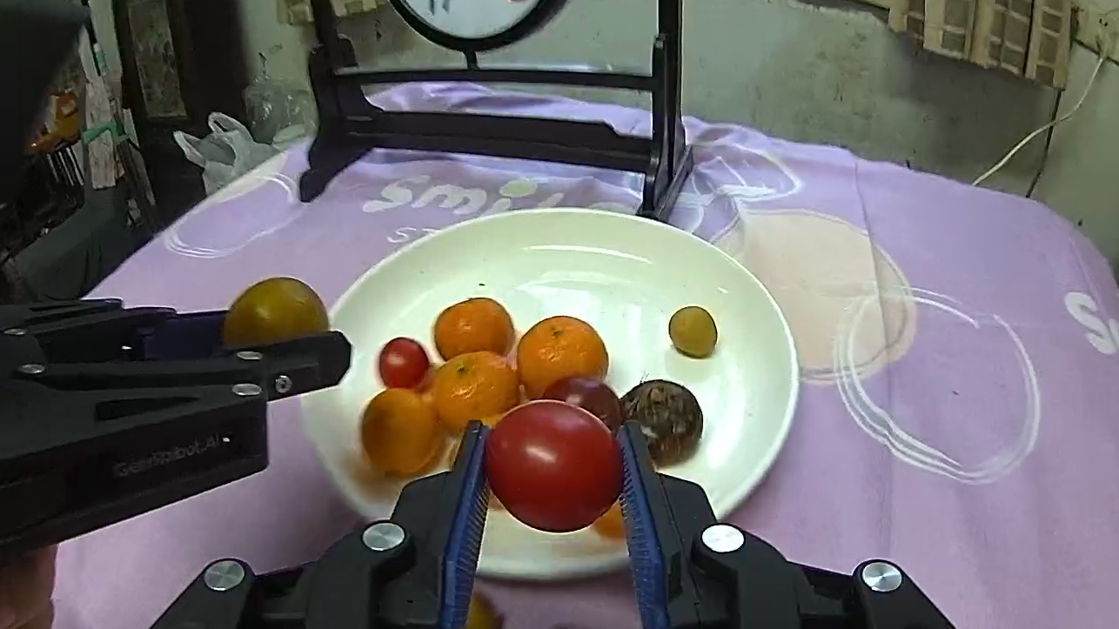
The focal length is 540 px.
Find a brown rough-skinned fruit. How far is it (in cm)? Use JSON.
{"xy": [660, 423], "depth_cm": 23.2}
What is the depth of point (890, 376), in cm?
25.7
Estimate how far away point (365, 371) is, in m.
0.289
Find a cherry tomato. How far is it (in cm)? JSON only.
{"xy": [404, 362], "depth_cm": 26.7}
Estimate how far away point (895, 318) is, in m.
0.288
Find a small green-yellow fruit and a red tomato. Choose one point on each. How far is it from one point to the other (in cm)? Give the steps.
Small green-yellow fruit: pixel (693, 331), depth ~ 28.0 cm
Red tomato: pixel (555, 463), depth ~ 10.5 cm
Gap across the image ~ 7.6 cm
Depth gap = 28.0 - 10.5 = 17.5 cm
Straight-line distance = sqrt(gap across the image**2 + depth gap**2) = sqrt(7.6**2 + 17.5**2) = 19.1 cm
